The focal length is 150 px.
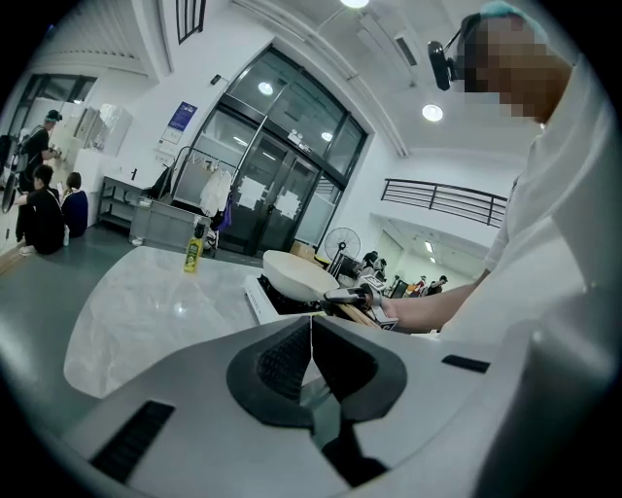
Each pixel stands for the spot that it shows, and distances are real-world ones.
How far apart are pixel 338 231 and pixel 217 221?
93.36 inches

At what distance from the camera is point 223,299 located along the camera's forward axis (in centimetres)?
46.2

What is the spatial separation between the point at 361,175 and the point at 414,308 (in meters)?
4.16

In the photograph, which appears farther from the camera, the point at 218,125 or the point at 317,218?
the point at 317,218

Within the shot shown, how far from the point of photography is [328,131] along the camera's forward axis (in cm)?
314.6

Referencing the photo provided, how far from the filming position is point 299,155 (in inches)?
114.43

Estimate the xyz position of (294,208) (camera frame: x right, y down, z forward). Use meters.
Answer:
(-0.340, -0.901, 3.300)

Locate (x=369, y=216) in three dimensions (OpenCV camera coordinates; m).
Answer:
(1.902, -0.997, 4.420)

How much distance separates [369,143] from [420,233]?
317.6cm

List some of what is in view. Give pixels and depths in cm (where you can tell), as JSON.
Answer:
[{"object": "stove", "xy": [259, 301], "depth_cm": 44.2}, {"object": "pan", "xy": [298, 275]}]

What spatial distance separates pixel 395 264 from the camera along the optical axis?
6168 millimetres

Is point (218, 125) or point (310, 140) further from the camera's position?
point (310, 140)

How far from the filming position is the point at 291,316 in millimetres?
424

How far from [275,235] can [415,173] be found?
175.25 inches

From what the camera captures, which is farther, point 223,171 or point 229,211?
point 229,211

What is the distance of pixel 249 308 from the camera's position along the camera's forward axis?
1.577 feet

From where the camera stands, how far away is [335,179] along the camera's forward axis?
360.2cm

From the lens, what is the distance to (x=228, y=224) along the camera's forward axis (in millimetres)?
2330
